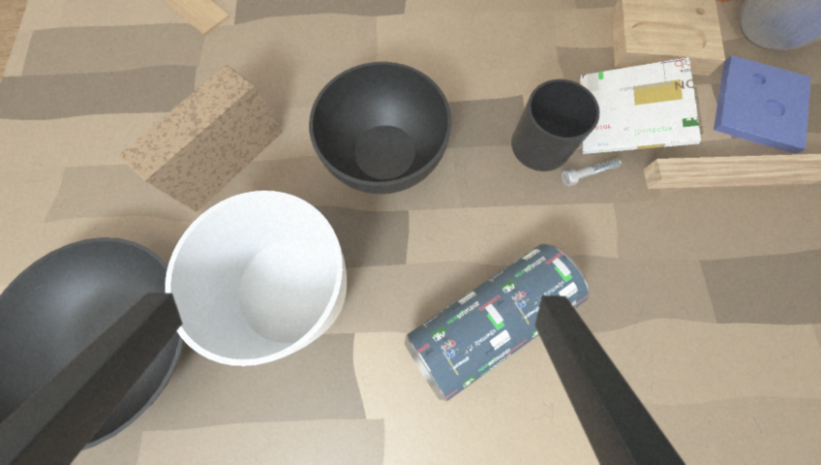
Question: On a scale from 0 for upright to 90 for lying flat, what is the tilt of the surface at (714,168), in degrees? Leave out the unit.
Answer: 90

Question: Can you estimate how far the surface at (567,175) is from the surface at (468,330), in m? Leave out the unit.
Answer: 0.170

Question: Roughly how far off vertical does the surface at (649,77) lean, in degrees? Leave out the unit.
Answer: 69

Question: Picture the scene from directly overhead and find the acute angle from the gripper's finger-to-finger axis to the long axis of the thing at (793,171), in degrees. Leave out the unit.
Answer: 2

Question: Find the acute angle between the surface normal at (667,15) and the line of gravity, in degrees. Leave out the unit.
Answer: 0

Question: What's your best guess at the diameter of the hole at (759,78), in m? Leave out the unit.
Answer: 0.013

